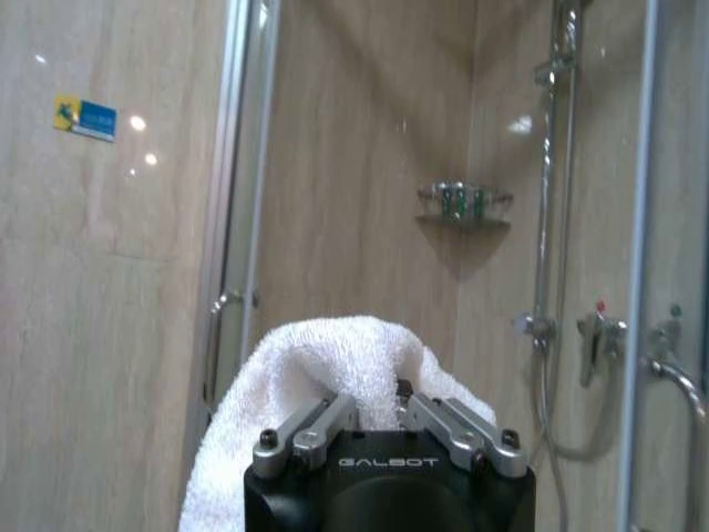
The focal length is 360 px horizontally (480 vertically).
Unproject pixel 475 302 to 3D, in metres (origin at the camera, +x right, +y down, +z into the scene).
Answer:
(0.358, 0.066, 1.164)

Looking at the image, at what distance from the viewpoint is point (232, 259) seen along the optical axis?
0.603 meters

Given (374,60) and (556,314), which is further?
(374,60)

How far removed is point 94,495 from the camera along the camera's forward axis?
33.30 inches

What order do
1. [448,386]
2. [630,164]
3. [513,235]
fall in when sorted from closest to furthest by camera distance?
[448,386] → [630,164] → [513,235]

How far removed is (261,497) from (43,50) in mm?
1104

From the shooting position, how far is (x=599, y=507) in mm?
768

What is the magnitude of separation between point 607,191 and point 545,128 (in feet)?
0.759

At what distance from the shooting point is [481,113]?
4.173 ft

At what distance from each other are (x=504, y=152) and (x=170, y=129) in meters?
0.980

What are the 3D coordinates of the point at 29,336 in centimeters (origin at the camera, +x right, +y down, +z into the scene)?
(-76.4, 10.5, 80.7)

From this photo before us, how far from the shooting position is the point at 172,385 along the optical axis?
2.988 ft

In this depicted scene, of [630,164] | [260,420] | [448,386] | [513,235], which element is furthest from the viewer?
[513,235]

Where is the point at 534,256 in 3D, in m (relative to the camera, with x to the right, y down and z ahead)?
(0.471, -0.037, 1.004)

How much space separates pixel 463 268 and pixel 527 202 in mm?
275

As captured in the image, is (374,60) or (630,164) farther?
(374,60)

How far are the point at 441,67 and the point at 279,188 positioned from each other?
2.191 feet

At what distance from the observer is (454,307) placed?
124.7 cm

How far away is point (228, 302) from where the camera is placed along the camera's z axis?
580mm

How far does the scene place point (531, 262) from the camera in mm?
1008

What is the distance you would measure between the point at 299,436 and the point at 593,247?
91.3cm

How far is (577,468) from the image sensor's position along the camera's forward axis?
0.815 m

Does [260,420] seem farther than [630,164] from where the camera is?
No
